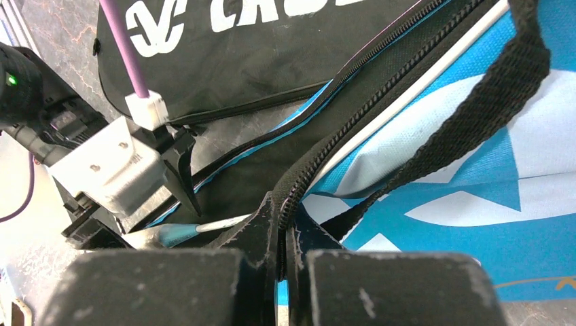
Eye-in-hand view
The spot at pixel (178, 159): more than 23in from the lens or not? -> No
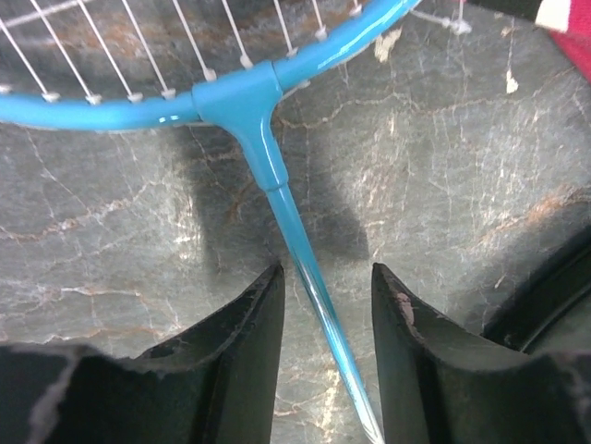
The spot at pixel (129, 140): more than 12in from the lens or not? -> No
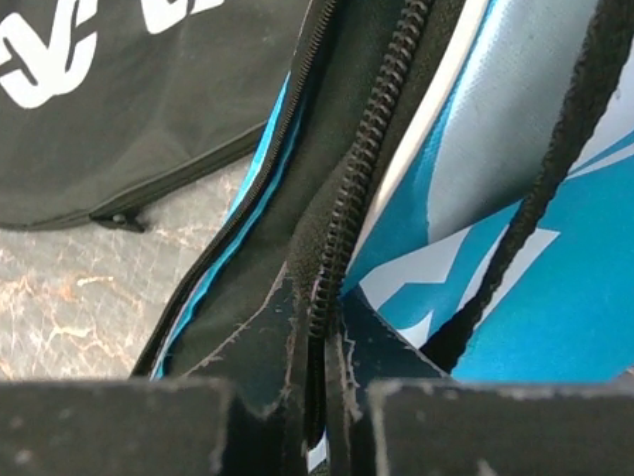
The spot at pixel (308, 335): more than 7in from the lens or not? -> No
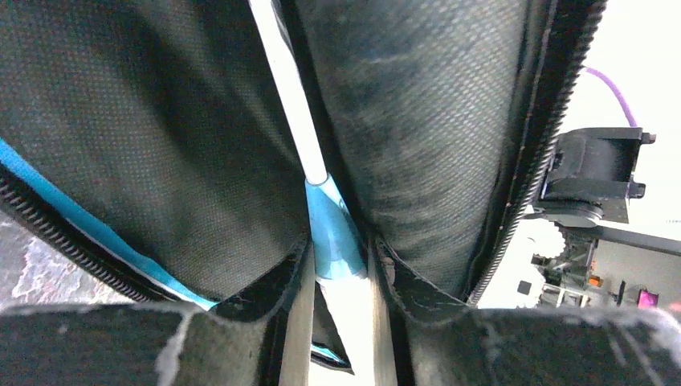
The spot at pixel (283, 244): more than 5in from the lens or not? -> Yes
